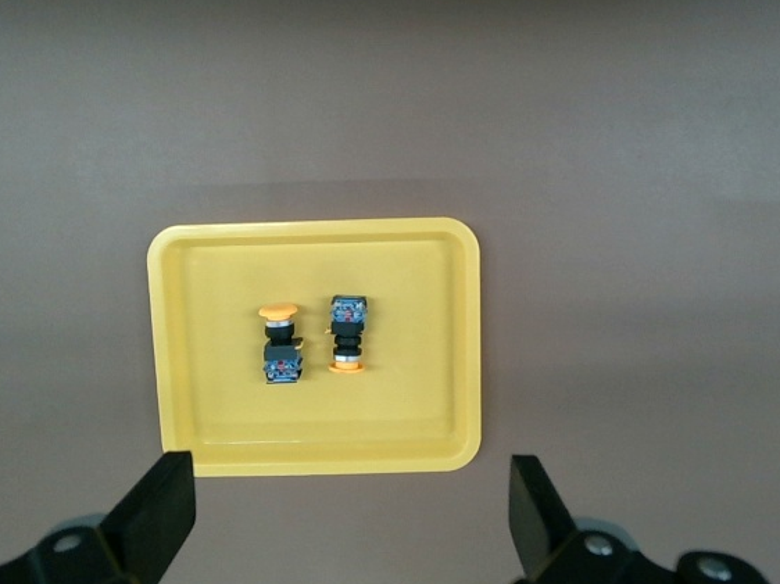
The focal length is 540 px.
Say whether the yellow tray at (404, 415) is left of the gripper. no
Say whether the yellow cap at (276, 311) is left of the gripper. yes
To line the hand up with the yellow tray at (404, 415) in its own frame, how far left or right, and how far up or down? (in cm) 2.7 cm to the right; 14.4 cm down
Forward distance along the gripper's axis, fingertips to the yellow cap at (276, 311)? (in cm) 37.9 cm
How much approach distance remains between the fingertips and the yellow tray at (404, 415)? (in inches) 16.0 in
